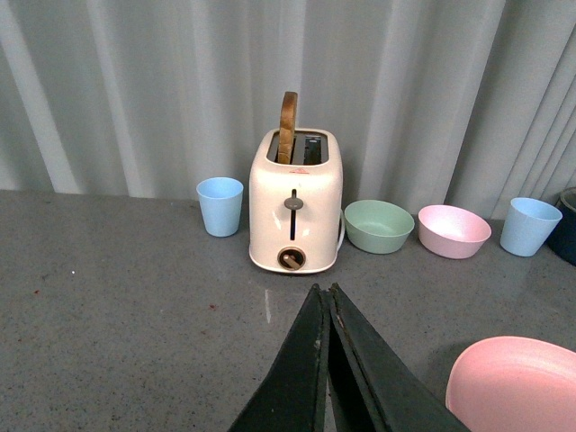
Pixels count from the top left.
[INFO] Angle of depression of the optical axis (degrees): 30
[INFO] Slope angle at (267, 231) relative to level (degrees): 88
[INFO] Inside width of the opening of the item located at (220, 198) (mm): 74
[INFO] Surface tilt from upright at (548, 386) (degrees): 79
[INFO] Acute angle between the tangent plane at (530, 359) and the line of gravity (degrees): 40
